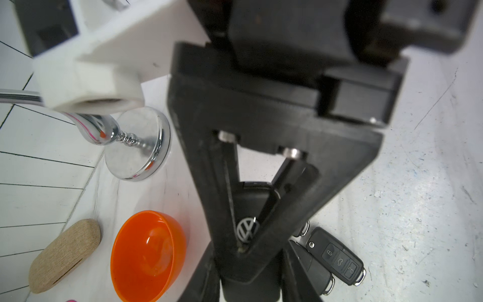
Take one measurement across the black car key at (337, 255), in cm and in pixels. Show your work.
Physical size ≈ 3.3 cm
Endpoints: (326, 268), (345, 246)
Size in the image = √((345 - 326)² + (268 - 246)²) = 29 px
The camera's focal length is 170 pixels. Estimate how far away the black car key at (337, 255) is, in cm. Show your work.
Depth = focal length × physical size / size in the image = 170 × 3.3 / 29 = 19.3 cm
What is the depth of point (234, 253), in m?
0.070
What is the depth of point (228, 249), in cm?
7.0
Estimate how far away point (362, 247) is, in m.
0.209
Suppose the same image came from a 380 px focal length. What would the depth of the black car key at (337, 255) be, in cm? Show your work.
Depth = focal length × physical size / size in the image = 380 × 3.3 / 29 = 43.2 cm
